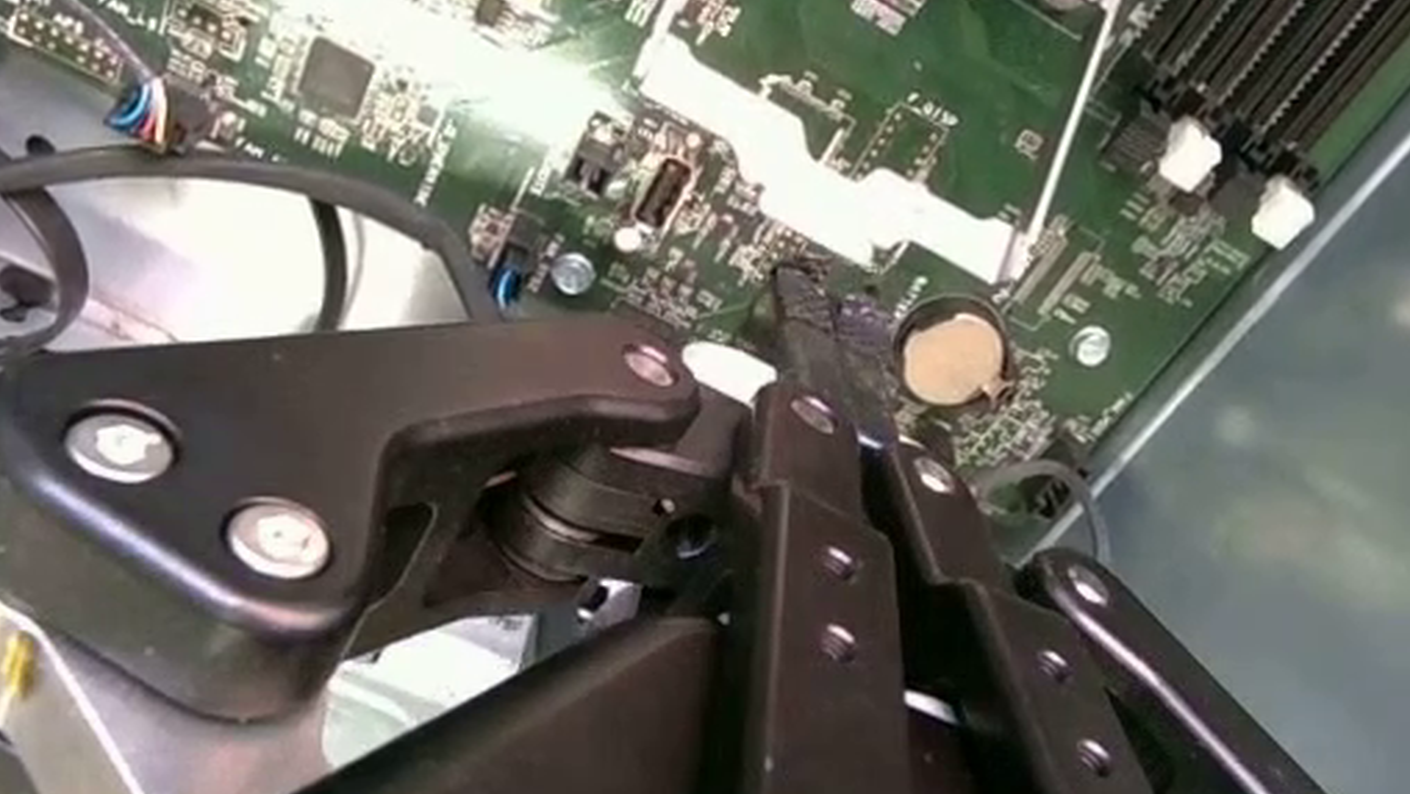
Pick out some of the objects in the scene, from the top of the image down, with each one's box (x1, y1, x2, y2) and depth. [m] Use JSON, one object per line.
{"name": "black cable", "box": [311, 200, 350, 333], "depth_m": 0.209}
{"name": "black cable", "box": [969, 458, 1110, 564], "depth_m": 0.226}

